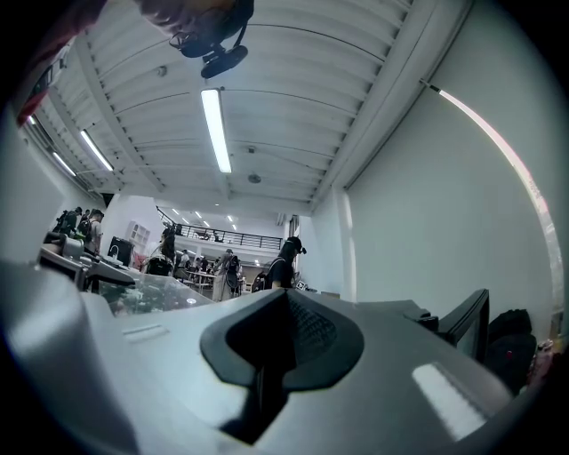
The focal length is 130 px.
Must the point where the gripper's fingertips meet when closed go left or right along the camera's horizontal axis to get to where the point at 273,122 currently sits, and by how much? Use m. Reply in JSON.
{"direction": "left", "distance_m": 0.164}

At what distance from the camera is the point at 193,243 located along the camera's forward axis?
4.110 meters

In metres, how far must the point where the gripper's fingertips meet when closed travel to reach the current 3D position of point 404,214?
1.384

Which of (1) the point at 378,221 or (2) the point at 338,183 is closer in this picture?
(1) the point at 378,221

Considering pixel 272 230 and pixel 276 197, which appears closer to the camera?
pixel 276 197

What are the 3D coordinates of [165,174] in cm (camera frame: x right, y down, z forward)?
(-274.5, -116.6, 232.0)

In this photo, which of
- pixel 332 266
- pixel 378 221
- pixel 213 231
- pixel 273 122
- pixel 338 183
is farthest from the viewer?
pixel 213 231

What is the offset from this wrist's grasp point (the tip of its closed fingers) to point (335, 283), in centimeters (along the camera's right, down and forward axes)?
(67.2, 73.6, 156.6)

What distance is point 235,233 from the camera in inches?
191.65

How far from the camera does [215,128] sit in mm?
1219

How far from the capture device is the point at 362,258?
58.86 inches

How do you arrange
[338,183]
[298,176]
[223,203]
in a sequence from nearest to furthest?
[338,183] → [298,176] → [223,203]

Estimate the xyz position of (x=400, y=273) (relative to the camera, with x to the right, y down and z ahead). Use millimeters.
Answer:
(1005, 420, 934)

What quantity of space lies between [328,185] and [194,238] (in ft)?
15.327

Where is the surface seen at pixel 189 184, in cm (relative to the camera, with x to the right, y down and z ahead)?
(-227.3, -97.5, 267.3)

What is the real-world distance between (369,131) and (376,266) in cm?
151.4

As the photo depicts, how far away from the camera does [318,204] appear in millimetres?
2788

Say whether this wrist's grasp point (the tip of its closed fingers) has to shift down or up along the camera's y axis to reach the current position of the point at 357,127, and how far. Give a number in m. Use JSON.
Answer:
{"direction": "up", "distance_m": 1.241}

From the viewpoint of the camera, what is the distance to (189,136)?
5.193 feet

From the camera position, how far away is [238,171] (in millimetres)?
2319

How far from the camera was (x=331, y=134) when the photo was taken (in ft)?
5.148

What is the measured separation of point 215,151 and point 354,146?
1.800 metres

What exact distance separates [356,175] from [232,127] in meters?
1.895

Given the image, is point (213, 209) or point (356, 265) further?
point (213, 209)

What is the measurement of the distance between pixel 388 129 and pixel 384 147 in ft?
0.734

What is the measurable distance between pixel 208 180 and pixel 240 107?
5.865 feet

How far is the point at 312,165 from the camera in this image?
2.112 meters
